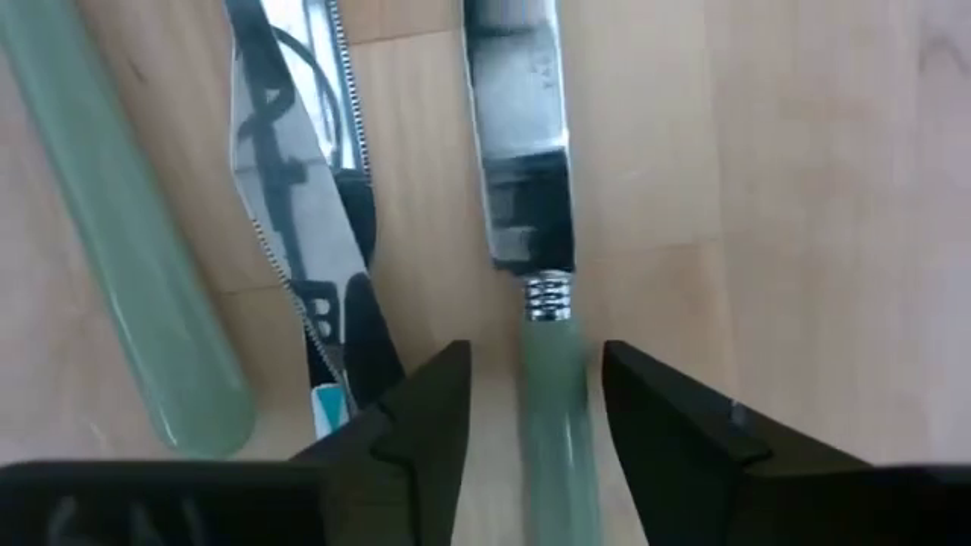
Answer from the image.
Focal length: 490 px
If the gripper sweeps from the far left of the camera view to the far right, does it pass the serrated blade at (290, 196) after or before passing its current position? before
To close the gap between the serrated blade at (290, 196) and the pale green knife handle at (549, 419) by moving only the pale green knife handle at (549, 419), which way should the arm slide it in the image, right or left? left
